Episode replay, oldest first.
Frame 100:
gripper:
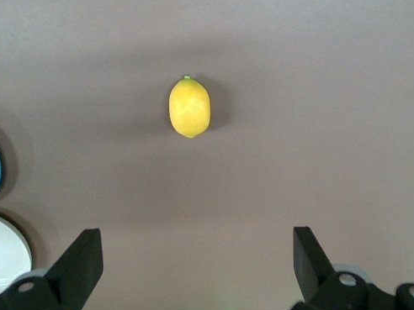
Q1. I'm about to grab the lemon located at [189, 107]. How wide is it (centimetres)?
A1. Approx. 6.1 cm.

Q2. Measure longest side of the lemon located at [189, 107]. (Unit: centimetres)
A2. Approx. 9.1 cm.

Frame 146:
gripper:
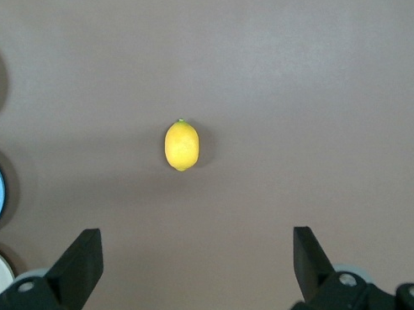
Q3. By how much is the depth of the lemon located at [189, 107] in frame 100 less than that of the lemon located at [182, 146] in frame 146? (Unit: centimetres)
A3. 10.2 cm.

